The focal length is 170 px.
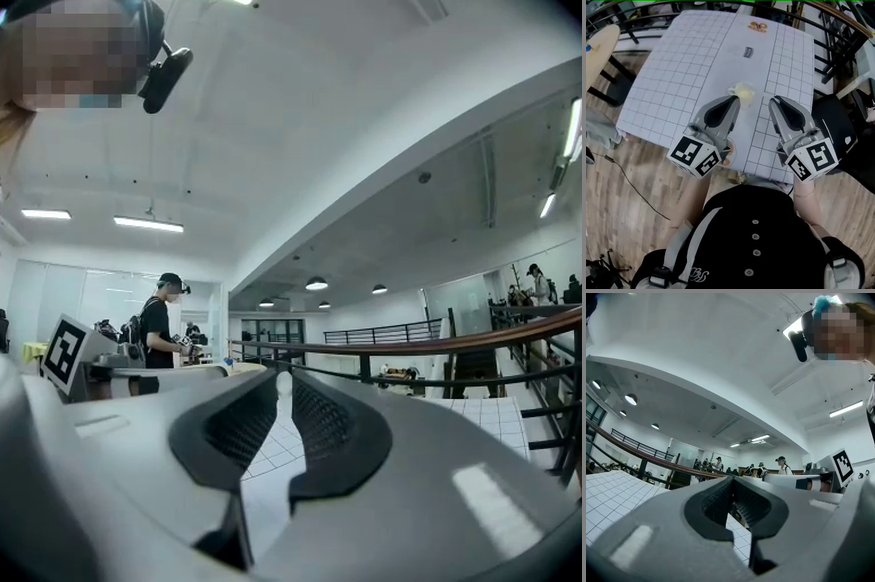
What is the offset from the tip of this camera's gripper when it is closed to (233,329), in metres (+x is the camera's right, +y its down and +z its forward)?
(-1.695, 1.091, 4.787)

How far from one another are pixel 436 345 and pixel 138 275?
4.53 meters

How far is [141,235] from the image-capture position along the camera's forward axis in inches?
111.91

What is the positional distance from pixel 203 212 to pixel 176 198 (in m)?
0.54

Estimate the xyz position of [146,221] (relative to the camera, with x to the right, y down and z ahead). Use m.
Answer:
(-2.357, -1.115, 2.162)

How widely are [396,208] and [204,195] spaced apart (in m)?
3.29

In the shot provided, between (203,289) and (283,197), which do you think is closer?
(283,197)

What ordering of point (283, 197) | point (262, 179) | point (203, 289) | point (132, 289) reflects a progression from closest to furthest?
point (283, 197) → point (262, 179) → point (132, 289) → point (203, 289)

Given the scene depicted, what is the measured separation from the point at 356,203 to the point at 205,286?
3.73 m

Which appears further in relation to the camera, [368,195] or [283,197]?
[283,197]

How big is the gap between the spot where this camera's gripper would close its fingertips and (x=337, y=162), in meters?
1.61

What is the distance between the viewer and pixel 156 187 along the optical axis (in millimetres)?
2136

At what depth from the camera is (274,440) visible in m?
0.46

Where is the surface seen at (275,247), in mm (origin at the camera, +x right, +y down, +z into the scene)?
(-178, -510, 1949)

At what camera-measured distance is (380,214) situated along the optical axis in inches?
105.69

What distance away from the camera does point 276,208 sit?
2.04 metres

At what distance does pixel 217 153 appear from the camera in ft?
5.96

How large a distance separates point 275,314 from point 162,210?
156.34 inches

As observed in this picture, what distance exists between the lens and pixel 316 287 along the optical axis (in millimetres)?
3512

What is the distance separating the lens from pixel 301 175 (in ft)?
5.33

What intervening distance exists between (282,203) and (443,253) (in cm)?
397.6

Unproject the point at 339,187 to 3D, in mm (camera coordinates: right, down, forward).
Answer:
(374, -787, 1173)

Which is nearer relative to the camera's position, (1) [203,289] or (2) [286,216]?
(2) [286,216]

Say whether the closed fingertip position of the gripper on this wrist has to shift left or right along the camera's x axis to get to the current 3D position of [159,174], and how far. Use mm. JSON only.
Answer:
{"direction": "left", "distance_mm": 1999}

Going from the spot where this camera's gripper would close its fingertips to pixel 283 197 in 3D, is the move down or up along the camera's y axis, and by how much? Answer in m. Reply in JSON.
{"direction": "up", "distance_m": 1.169}

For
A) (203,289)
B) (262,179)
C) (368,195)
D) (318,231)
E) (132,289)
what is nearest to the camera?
(368,195)

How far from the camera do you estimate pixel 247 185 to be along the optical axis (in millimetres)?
2423
